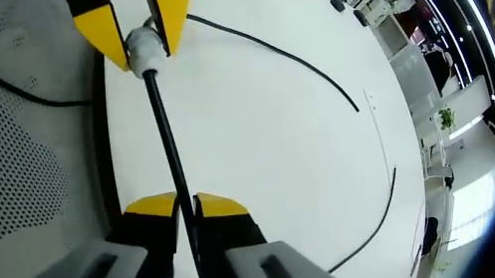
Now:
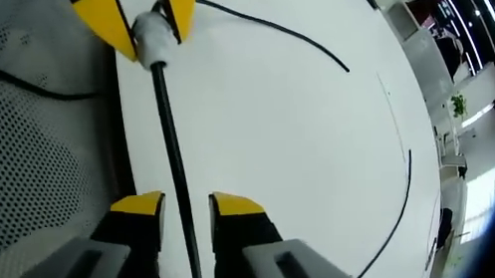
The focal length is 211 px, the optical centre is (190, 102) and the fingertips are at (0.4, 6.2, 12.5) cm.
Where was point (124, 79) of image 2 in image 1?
[111, 86]
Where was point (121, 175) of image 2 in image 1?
[104, 181]
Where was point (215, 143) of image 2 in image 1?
[199, 152]
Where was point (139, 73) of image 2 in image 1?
[131, 80]
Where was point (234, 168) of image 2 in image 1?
[217, 174]
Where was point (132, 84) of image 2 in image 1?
[120, 91]
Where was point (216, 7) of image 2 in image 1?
[206, 23]
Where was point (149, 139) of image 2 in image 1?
[133, 146]
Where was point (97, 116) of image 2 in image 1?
[81, 123]
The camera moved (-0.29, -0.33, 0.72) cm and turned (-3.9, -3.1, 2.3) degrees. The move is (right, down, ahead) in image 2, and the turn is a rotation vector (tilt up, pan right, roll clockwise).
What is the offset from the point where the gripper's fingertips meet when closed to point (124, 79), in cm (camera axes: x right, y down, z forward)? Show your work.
Same point in image 1: (111, 86)
Lens distortion: small
With the camera's turn undone = (111, 86) rotated by (3.9, 3.1, -2.3) degrees = (122, 75)
Parallax in y = 75 - 79 = -4 px, too small to triangulate
Estimated depth ≈ 21.2 cm
Right of the camera ≈ -6.8 cm
Down from the camera ≈ -2.4 cm
Offset = (right, down, depth) - fingertips = (-6.8, -2.4, 21.2) - (0.4, 6.2, 12.5) = (-7.2, -8.6, 8.7) cm
If I closed now, would that point be between the fingertips? no
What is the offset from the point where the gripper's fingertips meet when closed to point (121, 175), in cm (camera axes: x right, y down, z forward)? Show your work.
Same point in image 1: (104, 181)
Lens distortion: too large to triangulate
Estimated depth ≈ 18.7 cm
Right of the camera ≈ -6.6 cm
Down from the camera ≈ 7.1 cm
Offset = (right, down, depth) - fingertips = (-6.6, 7.1, 18.7) - (0.4, 6.2, 12.5) = (-7.0, 0.9, 6.2) cm
If I closed now, would that point be between the fingertips? no
